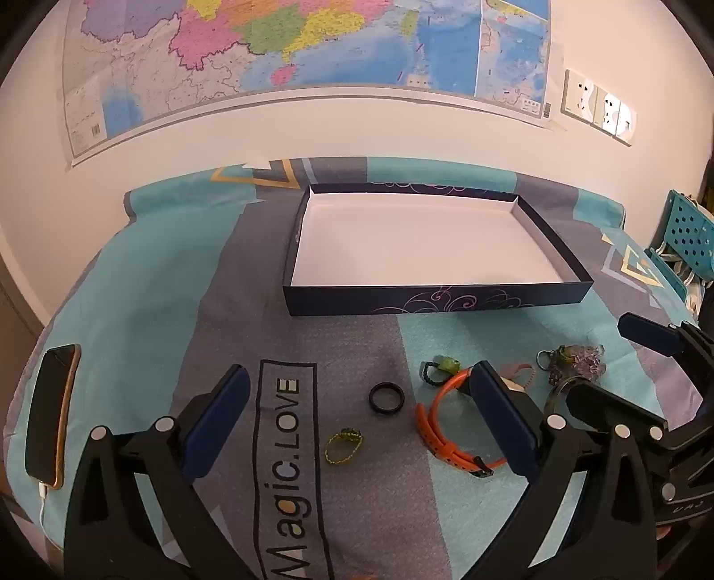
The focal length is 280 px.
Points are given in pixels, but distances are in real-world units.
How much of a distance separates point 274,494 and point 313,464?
0.03 m

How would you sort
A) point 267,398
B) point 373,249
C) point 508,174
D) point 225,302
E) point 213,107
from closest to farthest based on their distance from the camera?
point 267,398
point 225,302
point 373,249
point 213,107
point 508,174

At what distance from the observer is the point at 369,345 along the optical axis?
0.635 ft

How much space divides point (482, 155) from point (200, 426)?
47.0 centimetres

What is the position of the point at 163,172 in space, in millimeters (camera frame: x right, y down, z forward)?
(-335, -197, 353)

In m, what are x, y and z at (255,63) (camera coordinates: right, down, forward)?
(-0.144, -0.310, 0.264)

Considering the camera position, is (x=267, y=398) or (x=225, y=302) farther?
(x=225, y=302)

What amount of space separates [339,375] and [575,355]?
0.18m

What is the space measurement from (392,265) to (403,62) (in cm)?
29.1

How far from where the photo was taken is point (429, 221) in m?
0.31

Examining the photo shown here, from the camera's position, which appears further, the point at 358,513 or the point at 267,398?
the point at 267,398

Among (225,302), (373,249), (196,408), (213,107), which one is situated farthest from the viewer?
(213,107)

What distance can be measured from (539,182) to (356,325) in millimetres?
429

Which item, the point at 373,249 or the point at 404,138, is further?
the point at 404,138

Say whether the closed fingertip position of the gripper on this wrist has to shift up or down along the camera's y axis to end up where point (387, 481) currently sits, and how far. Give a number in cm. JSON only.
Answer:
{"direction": "down", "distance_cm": 7.3}

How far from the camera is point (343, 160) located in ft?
1.21

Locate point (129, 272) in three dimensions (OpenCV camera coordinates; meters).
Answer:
(-0.276, -0.018, 0.244)

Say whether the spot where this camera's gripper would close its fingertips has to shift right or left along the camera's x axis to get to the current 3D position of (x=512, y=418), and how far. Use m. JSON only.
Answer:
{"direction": "right", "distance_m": 0.050}

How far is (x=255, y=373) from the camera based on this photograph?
0.17m

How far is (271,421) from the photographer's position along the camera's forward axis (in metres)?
0.15

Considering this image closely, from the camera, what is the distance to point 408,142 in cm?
36.3

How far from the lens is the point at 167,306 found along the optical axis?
0.21m

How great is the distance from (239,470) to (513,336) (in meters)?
0.22

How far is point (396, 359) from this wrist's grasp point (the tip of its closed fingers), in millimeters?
63

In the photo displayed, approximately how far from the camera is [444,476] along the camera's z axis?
0.410 feet

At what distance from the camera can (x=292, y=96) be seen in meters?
0.31

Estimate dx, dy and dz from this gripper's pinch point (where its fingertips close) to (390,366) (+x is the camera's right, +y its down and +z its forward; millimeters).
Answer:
(22, 19, 51)
